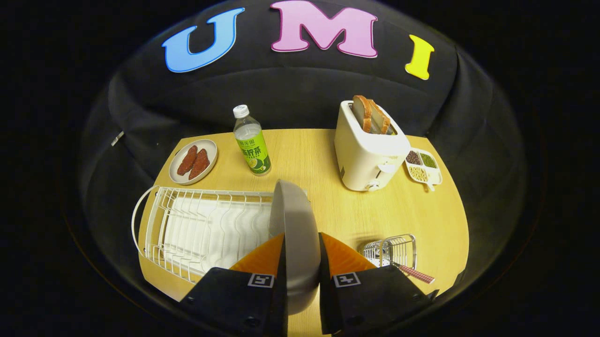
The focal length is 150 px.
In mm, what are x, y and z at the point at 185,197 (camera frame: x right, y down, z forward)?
(-336, 73, 333)

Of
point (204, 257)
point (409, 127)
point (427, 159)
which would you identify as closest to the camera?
point (204, 257)

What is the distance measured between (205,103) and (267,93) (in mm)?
249

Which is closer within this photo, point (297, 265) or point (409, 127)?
point (297, 265)

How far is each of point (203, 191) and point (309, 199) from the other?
0.25m

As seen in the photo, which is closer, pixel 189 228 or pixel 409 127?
pixel 189 228

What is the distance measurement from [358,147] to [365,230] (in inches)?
8.02

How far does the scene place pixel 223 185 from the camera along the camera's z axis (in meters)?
0.37

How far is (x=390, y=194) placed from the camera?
35.5 centimetres

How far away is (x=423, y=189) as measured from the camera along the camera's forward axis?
35.7 centimetres

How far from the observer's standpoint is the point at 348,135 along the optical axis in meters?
0.30

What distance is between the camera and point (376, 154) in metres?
0.24

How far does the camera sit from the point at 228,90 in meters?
0.40

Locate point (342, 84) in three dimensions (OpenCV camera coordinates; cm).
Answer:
(12.9, -35.5, 42.6)

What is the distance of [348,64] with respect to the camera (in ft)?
1.17

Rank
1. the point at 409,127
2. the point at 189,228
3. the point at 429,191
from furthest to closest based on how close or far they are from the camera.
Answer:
the point at 409,127 → the point at 429,191 → the point at 189,228

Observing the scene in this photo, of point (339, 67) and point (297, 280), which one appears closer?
point (297, 280)

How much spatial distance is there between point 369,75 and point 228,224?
66.4 cm

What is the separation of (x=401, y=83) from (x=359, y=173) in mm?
495

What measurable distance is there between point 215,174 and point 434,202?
0.66m

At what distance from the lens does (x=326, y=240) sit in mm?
122

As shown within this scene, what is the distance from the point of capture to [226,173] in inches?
15.66

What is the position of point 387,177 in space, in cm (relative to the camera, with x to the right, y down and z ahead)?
(18.1, 0.6, 30.1)
